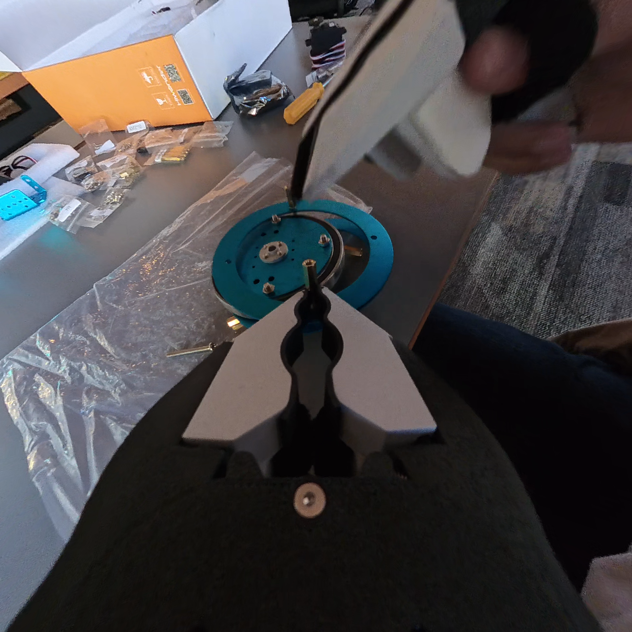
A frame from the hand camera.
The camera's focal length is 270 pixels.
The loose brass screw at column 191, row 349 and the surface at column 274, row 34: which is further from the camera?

Farther: the surface at column 274, row 34

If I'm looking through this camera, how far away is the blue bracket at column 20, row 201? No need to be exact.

Approximately 33 cm.

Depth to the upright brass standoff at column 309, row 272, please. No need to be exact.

I'd say 14 cm.

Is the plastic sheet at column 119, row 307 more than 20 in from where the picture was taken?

No.

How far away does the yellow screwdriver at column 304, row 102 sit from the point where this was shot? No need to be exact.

Around 32 cm.

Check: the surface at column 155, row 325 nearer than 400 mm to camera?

Yes.

